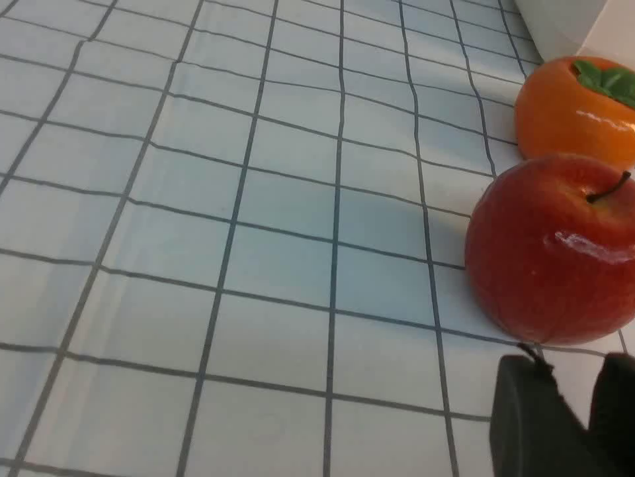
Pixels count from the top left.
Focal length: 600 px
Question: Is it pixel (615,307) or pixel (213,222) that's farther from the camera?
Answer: pixel (213,222)

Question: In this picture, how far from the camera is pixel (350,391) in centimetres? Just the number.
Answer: 22.3

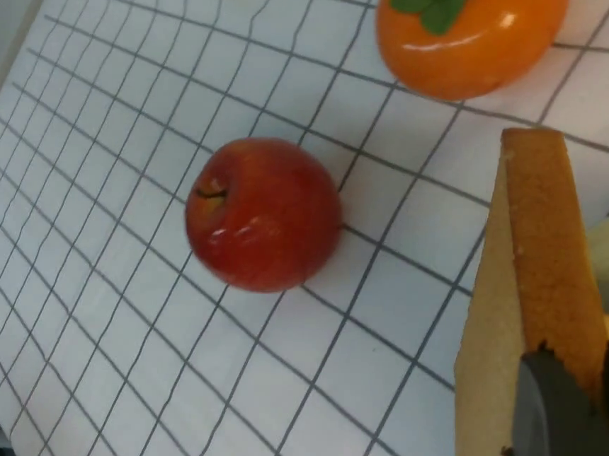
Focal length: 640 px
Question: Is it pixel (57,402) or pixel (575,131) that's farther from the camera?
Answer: pixel (57,402)

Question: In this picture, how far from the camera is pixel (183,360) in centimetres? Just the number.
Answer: 41.2

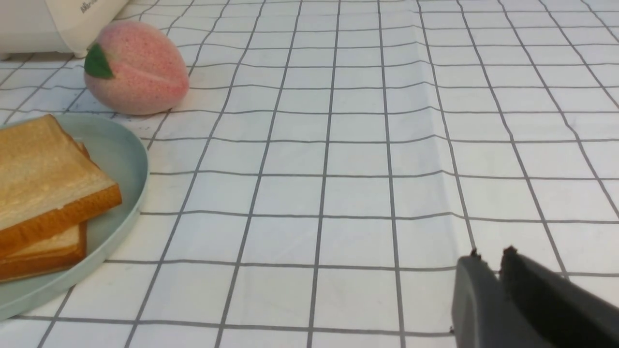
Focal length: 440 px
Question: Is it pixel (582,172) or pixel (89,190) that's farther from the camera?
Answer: pixel (582,172)

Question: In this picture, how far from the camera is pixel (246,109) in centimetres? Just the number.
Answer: 38.5

